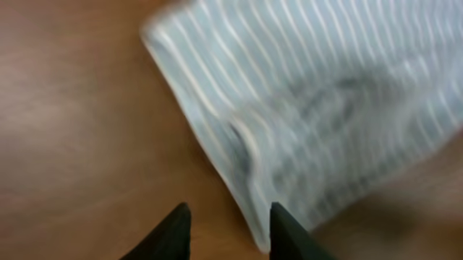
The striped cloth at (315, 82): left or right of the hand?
right
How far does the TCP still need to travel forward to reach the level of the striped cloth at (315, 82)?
approx. 0.100m
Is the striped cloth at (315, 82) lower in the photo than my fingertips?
no
